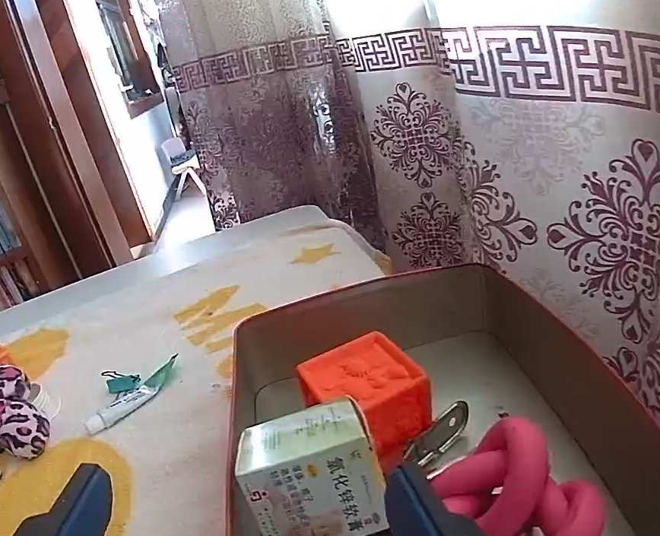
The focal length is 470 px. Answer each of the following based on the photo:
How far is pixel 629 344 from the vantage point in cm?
30.2

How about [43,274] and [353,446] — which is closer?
[353,446]

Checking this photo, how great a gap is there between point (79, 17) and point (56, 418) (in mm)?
2817

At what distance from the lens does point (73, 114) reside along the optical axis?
1.541 m

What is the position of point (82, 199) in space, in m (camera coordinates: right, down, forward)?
(-0.864, -0.273, 1.494)

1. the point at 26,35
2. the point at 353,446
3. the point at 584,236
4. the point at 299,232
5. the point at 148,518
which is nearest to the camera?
the point at 353,446

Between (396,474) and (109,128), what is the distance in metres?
2.759

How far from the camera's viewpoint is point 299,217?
649 millimetres

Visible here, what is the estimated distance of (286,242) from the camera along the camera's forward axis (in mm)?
557

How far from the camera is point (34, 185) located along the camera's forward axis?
1.392m

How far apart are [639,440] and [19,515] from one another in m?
0.364

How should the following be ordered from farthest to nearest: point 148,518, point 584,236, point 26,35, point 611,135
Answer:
1. point 26,35
2. point 584,236
3. point 611,135
4. point 148,518

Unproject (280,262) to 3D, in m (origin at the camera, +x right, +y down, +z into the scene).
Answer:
(-0.054, -0.006, 0.509)

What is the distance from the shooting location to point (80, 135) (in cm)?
158.2

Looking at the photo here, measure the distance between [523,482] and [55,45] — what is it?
2.846m

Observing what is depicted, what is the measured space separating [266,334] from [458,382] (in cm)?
12.7

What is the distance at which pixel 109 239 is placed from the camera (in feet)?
5.402

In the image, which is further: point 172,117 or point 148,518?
point 172,117

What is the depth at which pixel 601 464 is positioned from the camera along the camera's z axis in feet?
0.629

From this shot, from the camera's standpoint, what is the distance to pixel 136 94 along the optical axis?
3.189 metres

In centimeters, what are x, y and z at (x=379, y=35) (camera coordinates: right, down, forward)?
(7.2, -29.1, 53.2)

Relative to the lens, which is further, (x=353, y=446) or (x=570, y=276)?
(x=570, y=276)

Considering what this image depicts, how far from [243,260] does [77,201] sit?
1.258 meters
